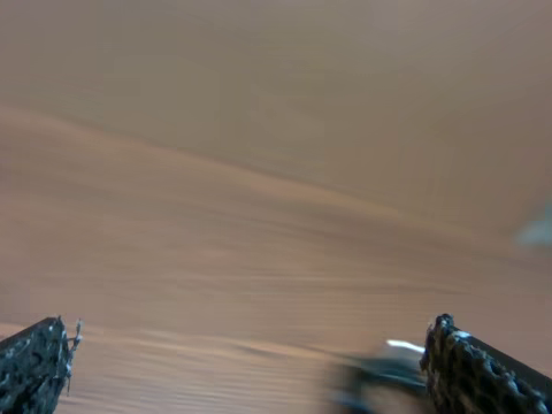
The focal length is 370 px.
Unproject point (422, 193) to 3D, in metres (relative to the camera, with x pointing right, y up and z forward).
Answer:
(0.303, 0.027, 0.797)

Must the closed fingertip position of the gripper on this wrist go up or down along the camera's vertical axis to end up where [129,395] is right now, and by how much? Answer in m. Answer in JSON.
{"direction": "down", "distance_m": 0.093}

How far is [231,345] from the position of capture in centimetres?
31.2

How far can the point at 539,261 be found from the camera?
788 mm

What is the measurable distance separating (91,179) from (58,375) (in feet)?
1.310

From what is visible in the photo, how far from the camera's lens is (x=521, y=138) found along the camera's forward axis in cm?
78.5

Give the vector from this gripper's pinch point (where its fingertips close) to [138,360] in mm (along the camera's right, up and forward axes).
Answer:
(-94, -79, 173)

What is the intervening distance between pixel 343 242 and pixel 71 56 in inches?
18.22

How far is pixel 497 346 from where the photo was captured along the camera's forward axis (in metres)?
0.461

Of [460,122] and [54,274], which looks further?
[460,122]

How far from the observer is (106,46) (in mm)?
505

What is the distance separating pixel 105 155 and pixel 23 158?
3.97 inches

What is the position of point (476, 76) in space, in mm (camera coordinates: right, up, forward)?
(354, 231, 681)

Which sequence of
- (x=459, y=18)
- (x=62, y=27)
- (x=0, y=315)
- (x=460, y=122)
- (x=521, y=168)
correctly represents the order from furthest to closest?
(x=521, y=168)
(x=460, y=122)
(x=459, y=18)
(x=62, y=27)
(x=0, y=315)

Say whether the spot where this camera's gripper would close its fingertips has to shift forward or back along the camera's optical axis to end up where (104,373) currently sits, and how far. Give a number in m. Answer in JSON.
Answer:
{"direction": "forward", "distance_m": 0.154}

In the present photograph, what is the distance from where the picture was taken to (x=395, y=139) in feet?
2.321

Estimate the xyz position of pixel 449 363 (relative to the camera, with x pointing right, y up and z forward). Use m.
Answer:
(0.040, -0.037, 0.089)

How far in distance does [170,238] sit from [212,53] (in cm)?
29.9

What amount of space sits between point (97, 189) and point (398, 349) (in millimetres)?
377

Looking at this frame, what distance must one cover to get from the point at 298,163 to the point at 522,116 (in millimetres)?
458

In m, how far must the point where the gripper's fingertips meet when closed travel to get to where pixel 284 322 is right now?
0.276

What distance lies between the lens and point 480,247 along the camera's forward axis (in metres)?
0.726

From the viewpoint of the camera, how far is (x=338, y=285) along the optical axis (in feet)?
1.464

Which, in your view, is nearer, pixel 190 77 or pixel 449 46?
pixel 190 77

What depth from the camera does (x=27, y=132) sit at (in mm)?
479

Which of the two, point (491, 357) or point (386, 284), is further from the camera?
point (386, 284)

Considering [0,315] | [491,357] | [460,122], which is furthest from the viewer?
[460,122]
